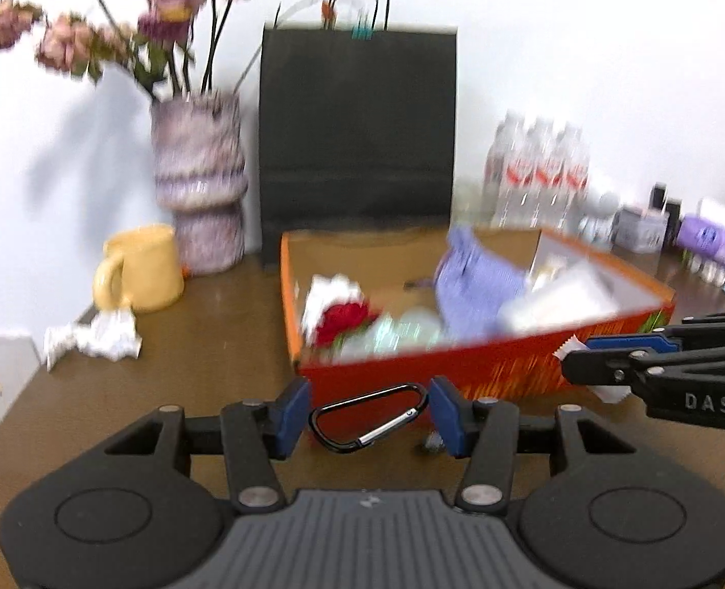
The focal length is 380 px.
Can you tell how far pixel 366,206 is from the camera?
49.1 cm.
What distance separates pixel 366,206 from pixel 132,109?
41.8 cm.
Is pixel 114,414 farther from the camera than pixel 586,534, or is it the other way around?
Pixel 114,414.
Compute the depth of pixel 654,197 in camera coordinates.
66.6 cm.
